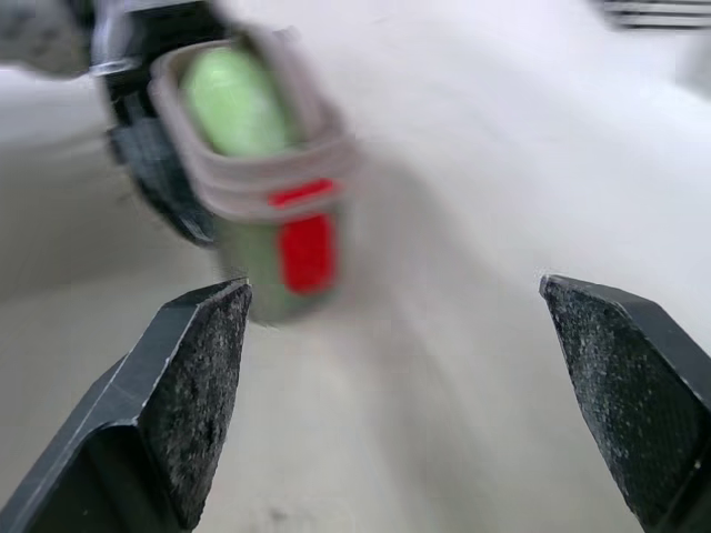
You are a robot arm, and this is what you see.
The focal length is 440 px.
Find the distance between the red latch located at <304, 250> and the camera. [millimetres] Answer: Roughly 138 mm.
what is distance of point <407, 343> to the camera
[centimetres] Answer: Roughly 16.5 cm.
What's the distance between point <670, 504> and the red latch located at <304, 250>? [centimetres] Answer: Roughly 10.6 cm.
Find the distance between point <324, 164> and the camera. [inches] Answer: Roughly 4.8 in.
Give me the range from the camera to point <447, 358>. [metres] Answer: Roughly 0.161 m.
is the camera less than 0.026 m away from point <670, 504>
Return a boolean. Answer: False
